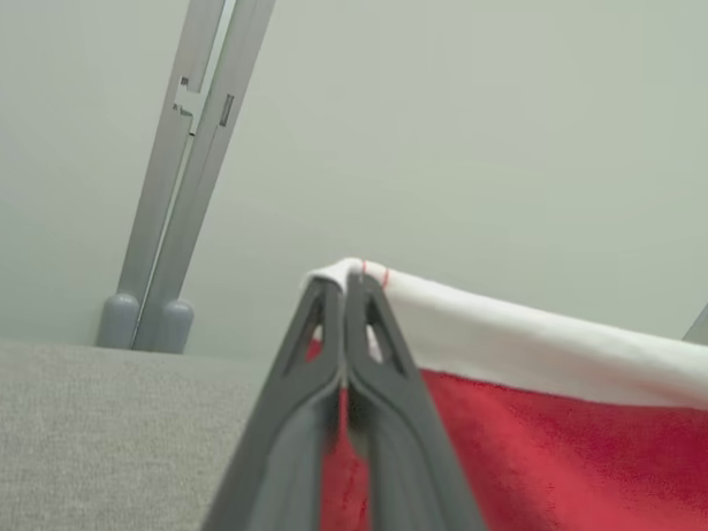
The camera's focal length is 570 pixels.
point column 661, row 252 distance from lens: 94.8 centimetres
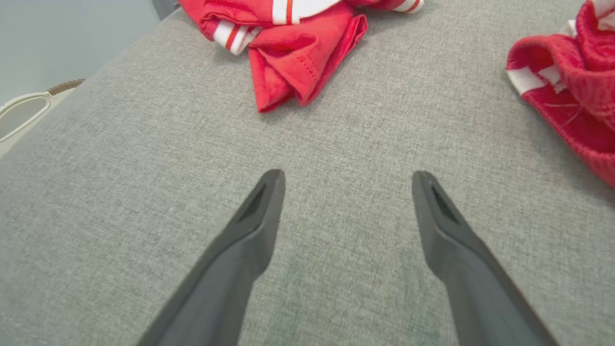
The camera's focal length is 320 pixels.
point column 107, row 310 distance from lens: 14.0 centimetres
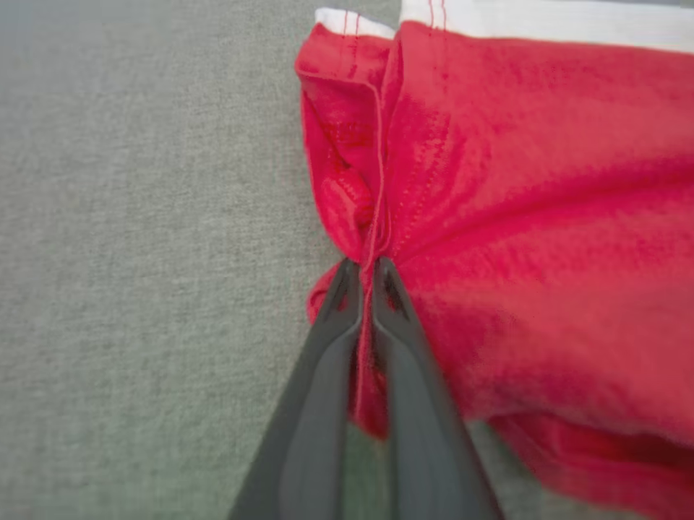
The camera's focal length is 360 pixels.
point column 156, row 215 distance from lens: 11.4 centimetres
